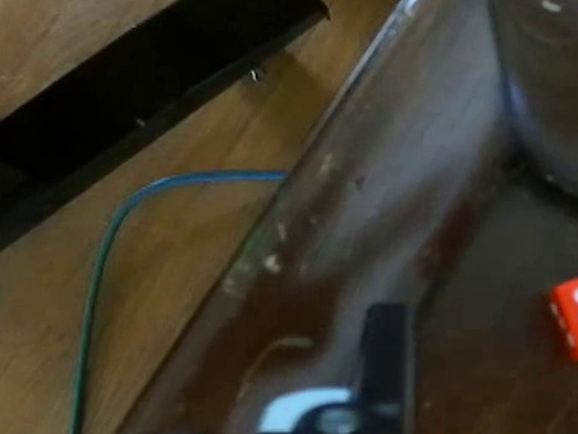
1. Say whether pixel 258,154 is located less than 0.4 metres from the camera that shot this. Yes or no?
no
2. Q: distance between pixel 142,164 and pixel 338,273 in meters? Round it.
About 0.73 metres apart.
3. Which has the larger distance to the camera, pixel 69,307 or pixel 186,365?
pixel 69,307
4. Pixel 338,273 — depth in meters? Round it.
Estimated at 0.17 metres.
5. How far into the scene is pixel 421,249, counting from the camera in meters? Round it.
Around 0.18 metres.
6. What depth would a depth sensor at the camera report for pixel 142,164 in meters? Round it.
I'd say 0.89 metres.
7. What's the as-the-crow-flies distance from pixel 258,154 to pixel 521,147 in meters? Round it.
roughly 0.70 metres
